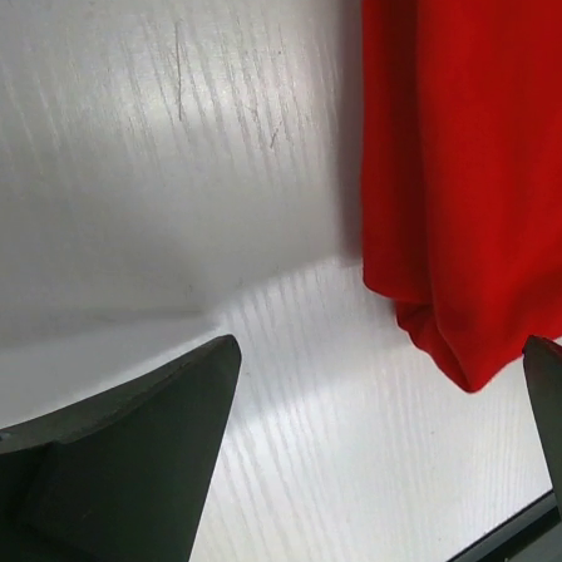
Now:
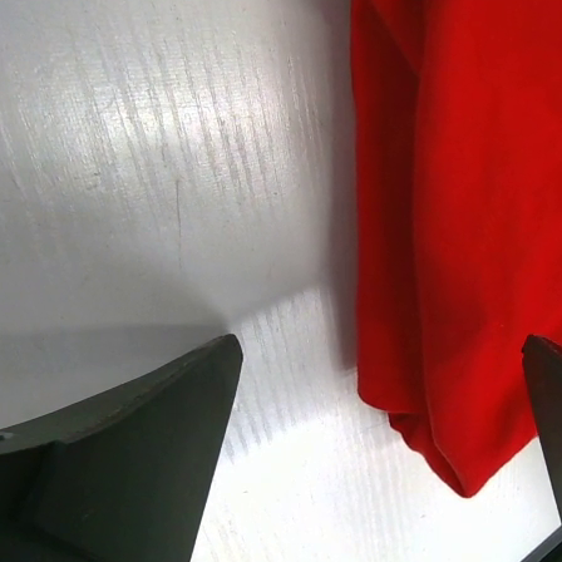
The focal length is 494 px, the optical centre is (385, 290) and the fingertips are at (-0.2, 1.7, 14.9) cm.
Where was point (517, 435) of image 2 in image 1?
[527, 334]
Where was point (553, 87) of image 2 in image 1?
out of view
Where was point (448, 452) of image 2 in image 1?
[454, 342]
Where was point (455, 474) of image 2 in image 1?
[462, 369]
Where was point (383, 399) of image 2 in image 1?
[388, 288]
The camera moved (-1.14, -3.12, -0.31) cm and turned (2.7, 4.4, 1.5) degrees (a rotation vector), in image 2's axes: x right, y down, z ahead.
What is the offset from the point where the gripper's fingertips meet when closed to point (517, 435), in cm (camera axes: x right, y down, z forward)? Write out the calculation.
In image 1: (527, 334)
Lens distortion: small
Without the rotation = (527, 334) rotated by (-2.7, -4.4, -1.5) degrees = (489, 353)
Parallax in y = 353 − 435 = -82 px
Pixels from centre = 353 − 290 = 63 px
Depth = (focal length × move down − pixels from centre × move ahead) ÷ parallax = (494 × (-3.12) − 63 × (-0.31)) ÷ (-82) = (-1541.28 − (-19.53)) ÷ (-82) = -1521.75 ÷ (-82) = 18.6 cm
Right of the camera = (x − centre x) × depth ÷ focal length = (517 − 385) × 18.6 ÷ 494 = 5.0 cm
Down from the camera = (y − centre y) × depth ÷ focal length = (435 − 290) × 18.6 ÷ 494 = 5.5 cm
From the fingertips = (right, down, depth) − fingertips = (5.0, 5.5, 18.6) − (-0.2, 1.7, 14.9) = (5.2, 3.8, 3.7) cm
Would closing now pinch that exact spot? no
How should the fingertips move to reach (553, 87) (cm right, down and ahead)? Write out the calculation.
In image 1: out of view, so can't triangulate
Depth ≈ 14.4 cm
Right of the camera = (x − centre x) × depth ÷ focal length = (553 − 385) × 14.4 ÷ 494 = 4.9 cm
Down from the camera = (y − centre y) × depth ÷ focal length = (87 − 290) × 14.4 ÷ 494 = -5.9 cm
From the fingertips = (right, down, depth) − fingertips = (4.9, -5.9, 14.4) − (-0.2, 1.7, 14.9) = (5.1, -7.6, -0.5) cm
Would closing now pinch that exact spot? no
